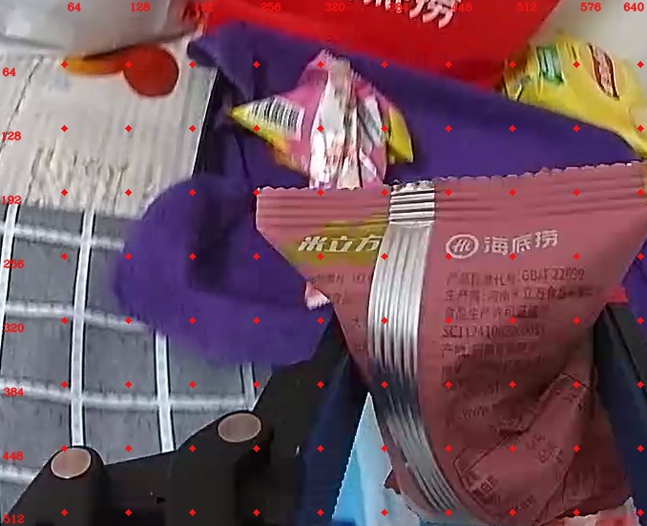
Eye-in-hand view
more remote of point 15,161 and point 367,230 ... point 15,161
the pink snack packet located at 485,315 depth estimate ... 98 mm
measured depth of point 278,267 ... 319 mm
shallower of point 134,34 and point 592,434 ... point 592,434
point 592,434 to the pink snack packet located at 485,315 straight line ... 39 mm
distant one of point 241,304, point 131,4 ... point 131,4
